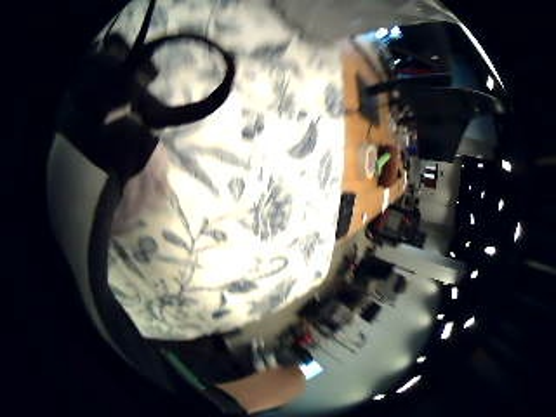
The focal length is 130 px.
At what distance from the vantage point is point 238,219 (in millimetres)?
129

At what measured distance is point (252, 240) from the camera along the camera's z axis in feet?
0.465
